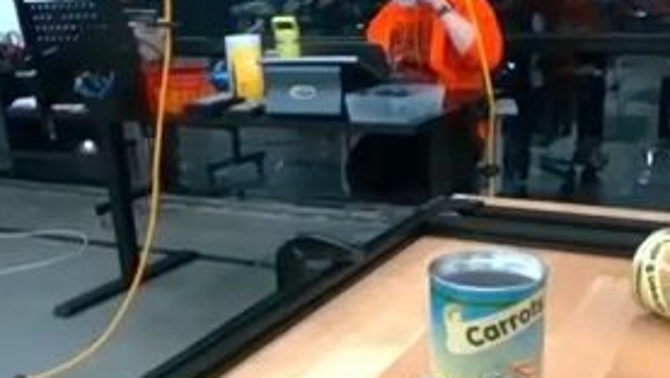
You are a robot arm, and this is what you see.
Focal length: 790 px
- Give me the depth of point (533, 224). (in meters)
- 0.815 meters
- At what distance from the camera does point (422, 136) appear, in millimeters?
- 2184 millimeters
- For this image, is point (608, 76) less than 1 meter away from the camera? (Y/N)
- N
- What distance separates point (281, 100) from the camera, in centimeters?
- 230.0 centimeters
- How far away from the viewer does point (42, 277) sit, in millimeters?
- 3320 millimeters
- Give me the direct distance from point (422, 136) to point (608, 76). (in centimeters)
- 154.6 centimeters
